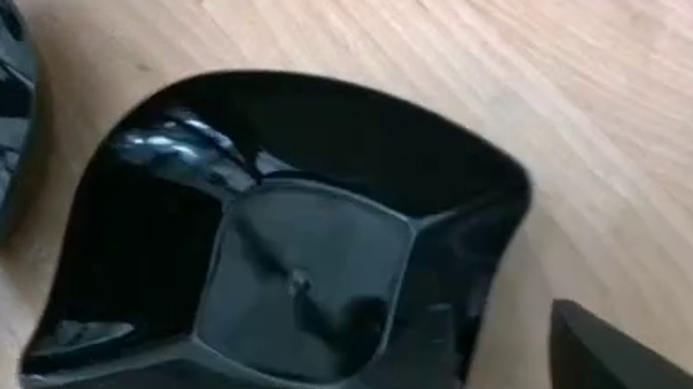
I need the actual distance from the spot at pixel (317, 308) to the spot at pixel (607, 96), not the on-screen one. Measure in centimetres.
I'd say 7.6 cm.
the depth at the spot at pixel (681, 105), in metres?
The camera is 0.107 m from the spot at pixel (681, 105).
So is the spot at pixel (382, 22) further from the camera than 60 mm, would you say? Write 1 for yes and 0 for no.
1
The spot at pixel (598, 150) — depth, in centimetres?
It's about 11.3 cm away.
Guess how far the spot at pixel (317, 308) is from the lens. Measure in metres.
Around 0.126 m.
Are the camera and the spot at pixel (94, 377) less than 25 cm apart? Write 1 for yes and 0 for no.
1
